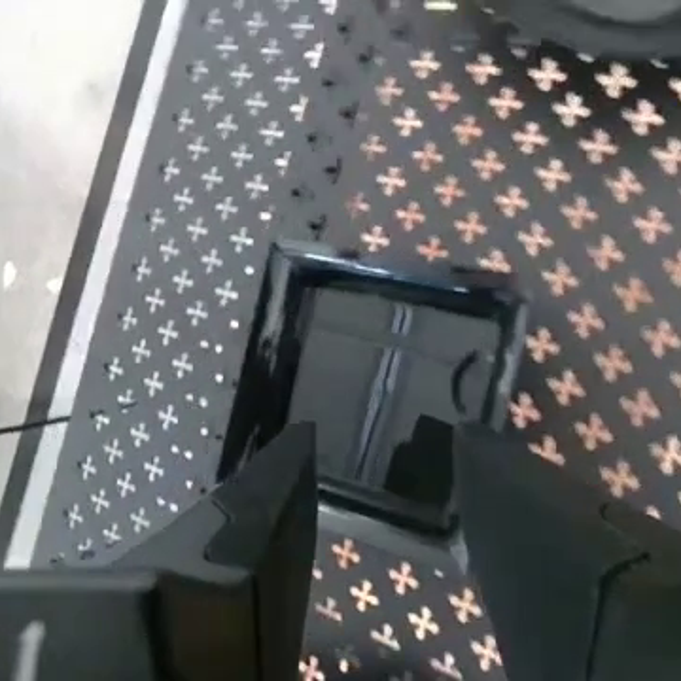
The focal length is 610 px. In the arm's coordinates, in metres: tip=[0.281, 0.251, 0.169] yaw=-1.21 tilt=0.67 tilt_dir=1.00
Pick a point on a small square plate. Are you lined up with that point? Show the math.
Small square plate: at (375, 386)
Going straight down, the gripper lands at: (441, 452)
Error right in the picture ≈ -0.015 m
Error up in the picture ≈ 0.015 m
Picture right, in the arm's axes = (cos(yaw), sin(yaw)) = (cos(-1.21), sin(-1.21)) = (0.353, -0.936)
Picture up, in the arm's axes = (-sin(yaw), cos(yaw)) = (0.936, 0.353)
Move = error right * picture right + error up * picture up = -0.015 * (0.353, -0.936) + 0.015 * (0.936, 0.353) = (0.009, 0.019) m
Target = tip + move = (0.281, 0.251) + (0.009, 0.019) = (0.290, 0.270) m
Length of the move = sqrt(0.009^2 + 0.019^2) = 0.021 m
Lined up (within 0.02 m)? 0.021 >= 0.02, so no
